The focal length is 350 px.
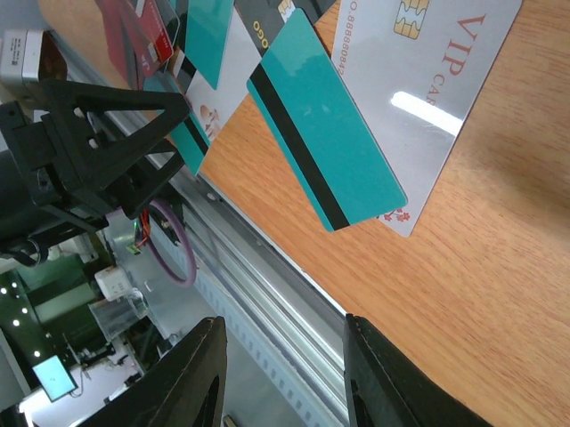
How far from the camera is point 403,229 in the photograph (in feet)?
0.45

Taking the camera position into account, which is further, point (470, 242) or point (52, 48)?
point (52, 48)

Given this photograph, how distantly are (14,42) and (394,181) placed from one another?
263 millimetres

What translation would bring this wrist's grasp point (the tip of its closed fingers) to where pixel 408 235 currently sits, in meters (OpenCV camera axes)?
(0.049, -0.024, 0.042)

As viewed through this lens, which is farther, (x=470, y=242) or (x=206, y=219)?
(x=206, y=219)

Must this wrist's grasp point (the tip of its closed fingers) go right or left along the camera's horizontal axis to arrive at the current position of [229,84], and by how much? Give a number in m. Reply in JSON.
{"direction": "left", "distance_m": 0.029}

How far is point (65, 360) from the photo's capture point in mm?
2957

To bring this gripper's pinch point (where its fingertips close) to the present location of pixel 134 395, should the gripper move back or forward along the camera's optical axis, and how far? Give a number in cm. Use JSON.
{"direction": "back", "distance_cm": 3.8}

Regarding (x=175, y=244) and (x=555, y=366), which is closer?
(x=555, y=366)

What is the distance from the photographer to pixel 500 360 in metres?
0.13

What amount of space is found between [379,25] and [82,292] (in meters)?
3.81

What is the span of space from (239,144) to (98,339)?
3481 mm

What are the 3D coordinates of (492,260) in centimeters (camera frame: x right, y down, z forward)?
(6.9, 1.6, 11.4)

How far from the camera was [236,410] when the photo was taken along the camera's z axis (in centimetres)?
50.9

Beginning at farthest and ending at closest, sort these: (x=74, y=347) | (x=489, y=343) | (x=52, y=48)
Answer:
(x=74, y=347) > (x=52, y=48) > (x=489, y=343)

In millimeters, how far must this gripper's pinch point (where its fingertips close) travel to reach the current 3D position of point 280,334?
188

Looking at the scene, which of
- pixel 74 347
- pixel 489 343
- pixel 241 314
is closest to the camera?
pixel 489 343

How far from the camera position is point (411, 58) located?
0.11 metres

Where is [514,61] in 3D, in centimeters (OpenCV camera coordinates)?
(5.9, -3.8, 8.8)

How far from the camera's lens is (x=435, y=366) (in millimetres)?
156

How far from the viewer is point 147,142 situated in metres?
0.21

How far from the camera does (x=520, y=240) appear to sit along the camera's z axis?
0.10m

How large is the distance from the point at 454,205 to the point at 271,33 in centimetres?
10.2

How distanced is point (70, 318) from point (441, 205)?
147.11 inches

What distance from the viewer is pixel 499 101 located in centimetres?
9.4

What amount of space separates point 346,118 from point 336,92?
0.43 inches

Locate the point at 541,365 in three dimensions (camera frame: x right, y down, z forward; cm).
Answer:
(8.7, 5.2, 11.7)
